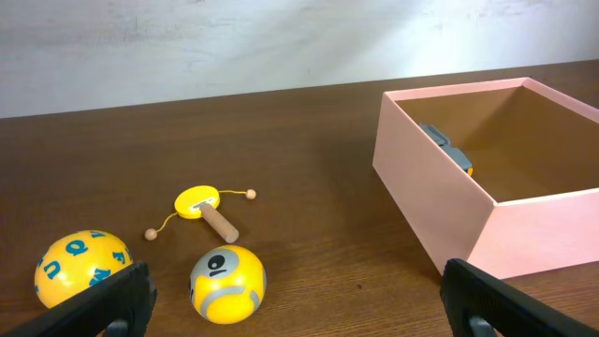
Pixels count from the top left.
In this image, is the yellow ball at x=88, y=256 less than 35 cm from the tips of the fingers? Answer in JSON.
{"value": true}
